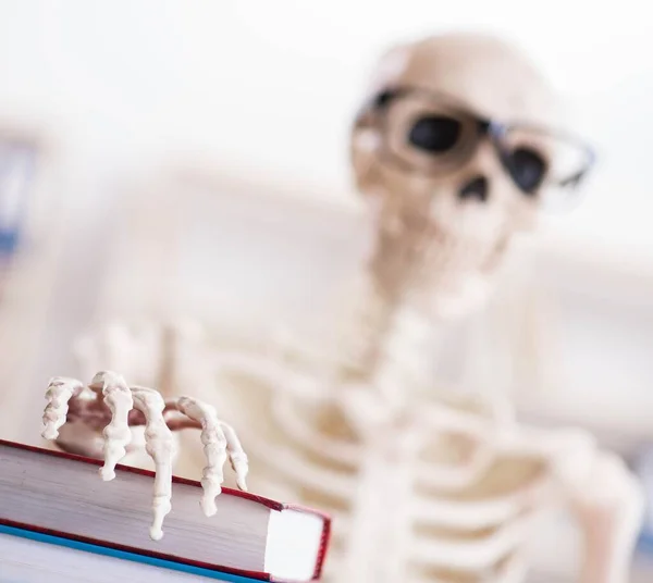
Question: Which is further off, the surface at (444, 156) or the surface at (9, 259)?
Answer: surface at (9, 259)

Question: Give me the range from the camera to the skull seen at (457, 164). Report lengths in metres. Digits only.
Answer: 0.808

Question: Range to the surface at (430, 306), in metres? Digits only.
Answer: 0.838

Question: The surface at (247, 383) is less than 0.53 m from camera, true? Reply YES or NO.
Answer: NO

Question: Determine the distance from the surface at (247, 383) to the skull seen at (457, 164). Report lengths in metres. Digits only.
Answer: 0.206

